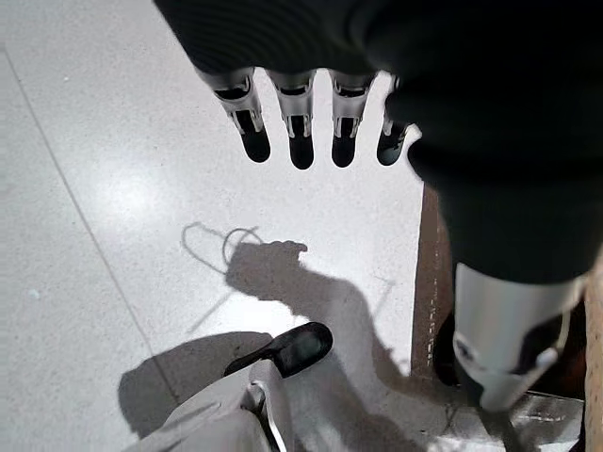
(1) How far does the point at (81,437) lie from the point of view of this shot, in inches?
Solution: About 18.0 in.
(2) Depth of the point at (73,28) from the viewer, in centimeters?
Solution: About 58.7 cm.
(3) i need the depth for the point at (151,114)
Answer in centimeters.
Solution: About 57.5 cm.
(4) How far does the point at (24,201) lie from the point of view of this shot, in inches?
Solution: About 20.2 in.
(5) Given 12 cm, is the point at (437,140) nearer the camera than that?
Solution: Yes.
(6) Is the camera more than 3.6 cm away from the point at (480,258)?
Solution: Yes.
